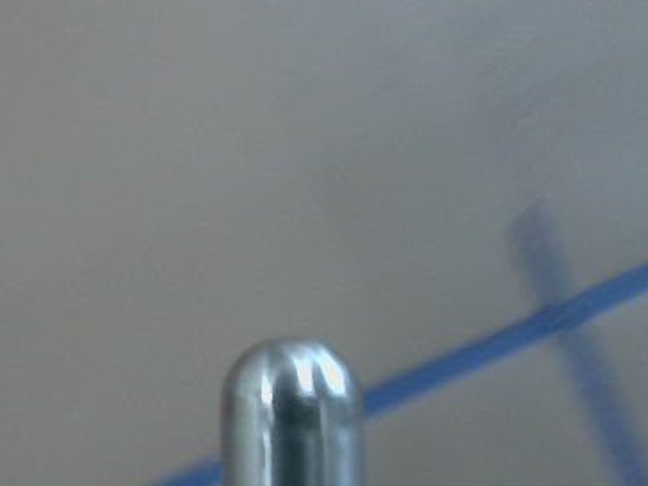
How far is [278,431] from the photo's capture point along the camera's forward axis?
131 millimetres

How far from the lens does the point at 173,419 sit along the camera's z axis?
1.089 feet

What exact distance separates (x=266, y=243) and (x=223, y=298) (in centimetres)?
3.0

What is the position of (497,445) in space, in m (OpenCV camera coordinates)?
(0.072, 0.084, 0.358)

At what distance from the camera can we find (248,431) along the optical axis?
133mm

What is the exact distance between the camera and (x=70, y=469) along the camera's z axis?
31.7 cm

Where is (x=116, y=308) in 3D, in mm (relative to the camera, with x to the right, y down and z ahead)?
(-86, 27, 338)

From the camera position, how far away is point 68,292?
1.103ft

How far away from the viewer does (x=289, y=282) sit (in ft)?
1.16

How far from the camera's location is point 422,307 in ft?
1.19

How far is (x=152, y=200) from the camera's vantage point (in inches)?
13.78

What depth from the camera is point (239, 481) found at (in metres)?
0.13

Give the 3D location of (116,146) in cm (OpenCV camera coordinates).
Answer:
(-9.0, -4.2, 35.1)
